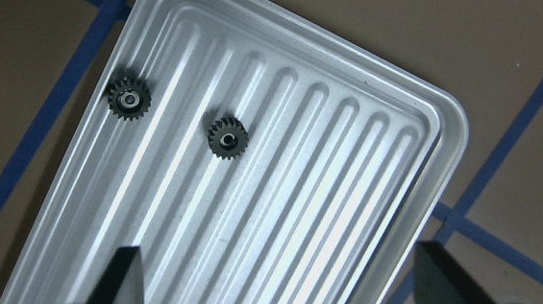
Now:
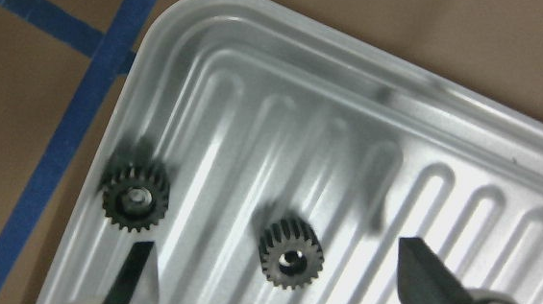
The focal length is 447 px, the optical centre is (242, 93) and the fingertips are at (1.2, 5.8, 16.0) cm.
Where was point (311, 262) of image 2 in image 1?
[240, 140]
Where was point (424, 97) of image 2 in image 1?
[312, 41]
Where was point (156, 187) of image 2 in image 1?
[143, 90]
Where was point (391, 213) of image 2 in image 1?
[291, 114]
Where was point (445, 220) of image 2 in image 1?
[323, 119]
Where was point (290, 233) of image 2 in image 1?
[228, 123]
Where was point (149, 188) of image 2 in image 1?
[138, 91]
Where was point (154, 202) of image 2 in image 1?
[141, 101]
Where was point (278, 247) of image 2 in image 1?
[220, 131]
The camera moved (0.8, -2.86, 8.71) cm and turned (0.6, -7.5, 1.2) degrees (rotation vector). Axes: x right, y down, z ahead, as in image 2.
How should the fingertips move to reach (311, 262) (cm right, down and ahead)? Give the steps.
In image 1: (240, 140)
Lens distortion: small
Corrected for the turn = (240, 140) rotated by (-0.6, 7.5, -1.2) degrees = (300, 145)
Disparity in y = 145 - 262 = -117 px
Pixels from centre = 145 - 93 = 52 px
Depth = (focal length × move down - pixels from centre × move ahead) / disparity = (447 × (-2.86) - 52 × 8.71) / (-117) = (-1278.42 - 452.92) / (-117) = -1731.34 / (-117) = 14.8 cm
Right of the camera = (x - centre x) × depth / focal length = (311 - 242) × 14.8 / 447 = 2.3 cm
Down from the camera = (y - centre y) × depth / focal length = (262 - 93) × 14.8 / 447 = 5.6 cm
Offset = (right, down, depth) - fingertips = (2.3, 5.6, 14.8) - (1.2, 5.8, 16.0) = (1.1, -0.2, -1.2) cm
Between the fingers? yes
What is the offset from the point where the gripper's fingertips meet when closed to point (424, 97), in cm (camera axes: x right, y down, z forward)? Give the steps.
In image 1: (312, 41)
Lens distortion: small
Corrected for the turn = (312, 41) rotated by (-0.6, 7.5, -1.2) degrees = (372, 42)
Disparity in y = 42 - 97 = -55 px
Pixels from centre = 42 - 93 = -51 px
Depth = (focal length × move down - pixels from centre × move ahead) / disparity = (447 × (-2.86) - (-51) × 8.71) / (-55) = (-1278.42 - (-444.21)) / (-55) = -834.21 / (-55) = 15.2 cm
Right of the camera = (x - centre x) × depth / focal length = (424 - 242) × 15.2 / 447 = 6.2 cm
Down from the camera = (y - centre y) × depth / focal length = (97 - 93) × 15.2 / 447 = 0.1 cm
Offset = (right, down, depth) - fingertips = (6.2, 0.1, 15.2) - (1.2, 5.8, 16.0) = (5.0, -5.7, -0.8) cm
Between the fingers? no
